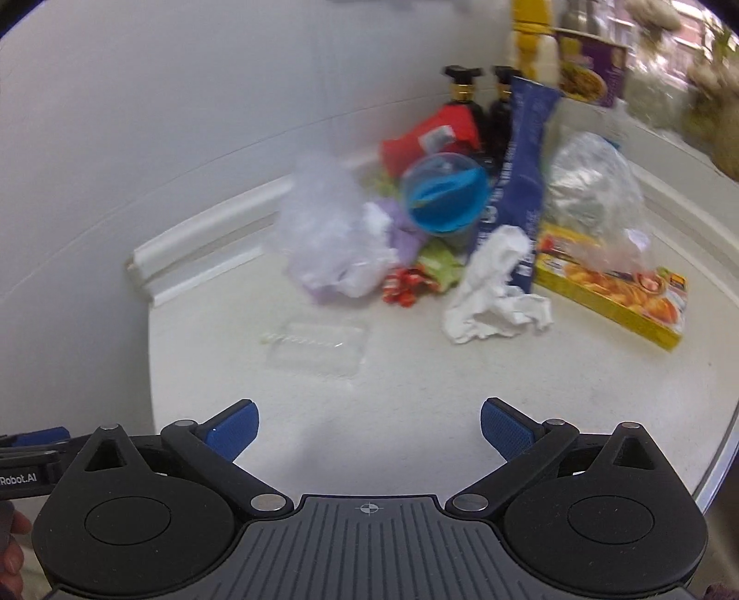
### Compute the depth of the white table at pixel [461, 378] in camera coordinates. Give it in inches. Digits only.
8.8

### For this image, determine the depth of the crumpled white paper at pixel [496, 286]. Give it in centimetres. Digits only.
22.2

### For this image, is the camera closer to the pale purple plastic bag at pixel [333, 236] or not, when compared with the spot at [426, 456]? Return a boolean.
False

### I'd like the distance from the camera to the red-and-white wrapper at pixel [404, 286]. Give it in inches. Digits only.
10.3

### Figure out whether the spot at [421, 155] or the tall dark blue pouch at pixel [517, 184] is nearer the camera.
tall dark blue pouch at pixel [517, 184]

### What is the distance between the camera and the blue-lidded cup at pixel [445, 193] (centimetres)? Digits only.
24.8

